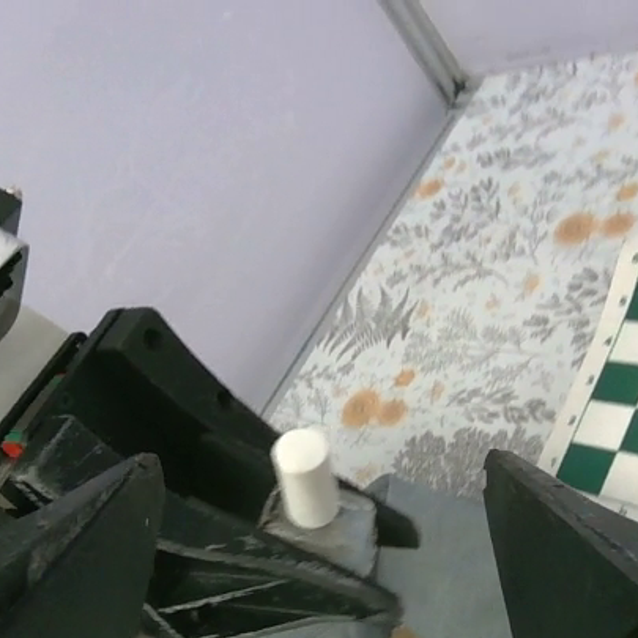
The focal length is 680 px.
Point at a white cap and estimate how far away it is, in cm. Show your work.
Location: (301, 460)
Edge pixels: (279, 484), (333, 472)
Size in pixels = sqrt((333 - 279)^2 + (484 - 472)^2) = 55 px
Physical size ≈ 1.5 cm
Depth = focal length * physical size / size in pixels = 680 * 1.5 / 55 = 18.5 cm
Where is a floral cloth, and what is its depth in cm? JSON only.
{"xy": [594, 140], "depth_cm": 68.2}
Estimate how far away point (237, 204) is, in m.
0.789
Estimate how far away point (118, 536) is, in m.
0.120
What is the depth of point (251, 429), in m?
0.233
